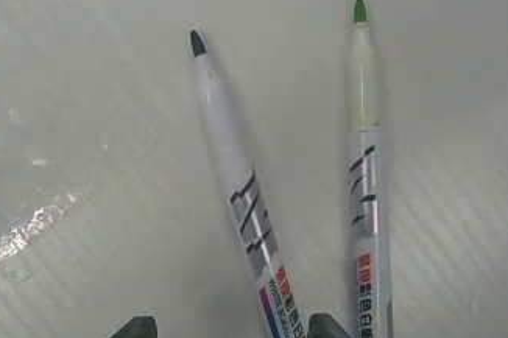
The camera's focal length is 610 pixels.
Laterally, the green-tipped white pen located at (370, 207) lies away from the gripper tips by 38 mm right.
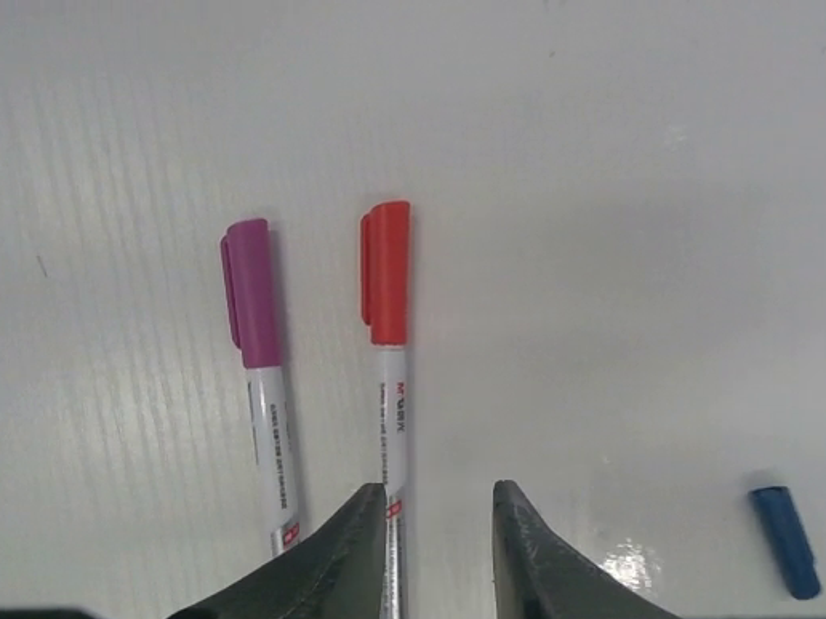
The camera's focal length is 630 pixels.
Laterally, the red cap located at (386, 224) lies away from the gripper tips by 16 mm left.
